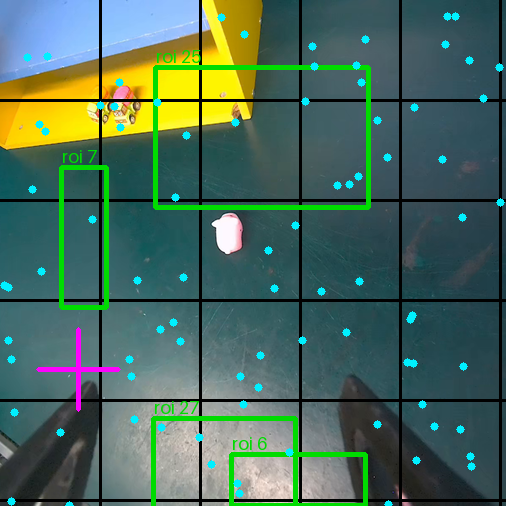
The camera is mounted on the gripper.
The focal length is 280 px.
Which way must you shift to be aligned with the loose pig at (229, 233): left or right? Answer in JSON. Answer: {"estimate": "right"}
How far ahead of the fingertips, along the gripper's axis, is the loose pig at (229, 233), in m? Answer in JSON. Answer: {"estimate_m": 0.228}
